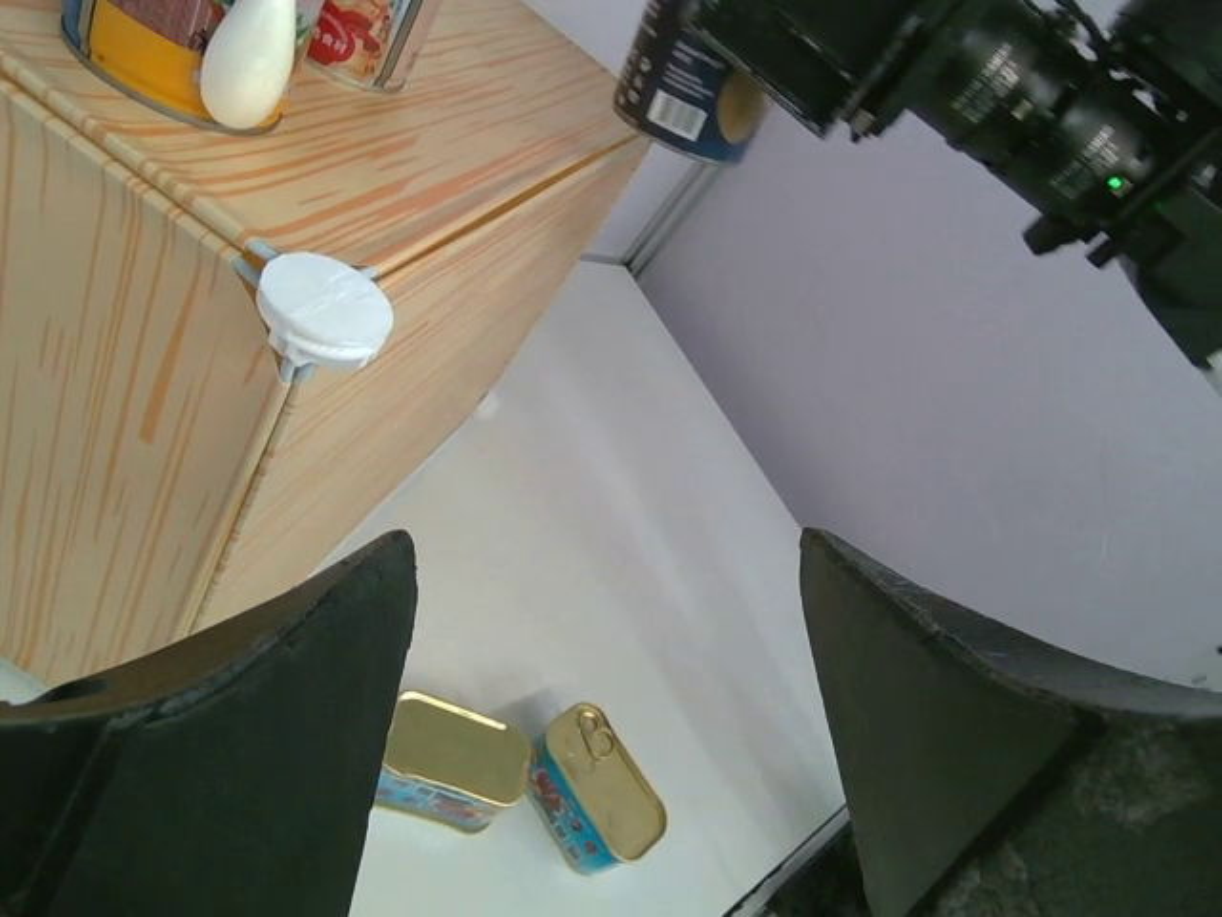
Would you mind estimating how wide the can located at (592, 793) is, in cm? It's about 6.8 centimetres across.
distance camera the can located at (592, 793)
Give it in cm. It's 47.4 centimetres away.
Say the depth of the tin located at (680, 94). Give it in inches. Approximately 13.1 inches.
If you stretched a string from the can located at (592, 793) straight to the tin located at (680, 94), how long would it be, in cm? It's about 40.6 centimetres.
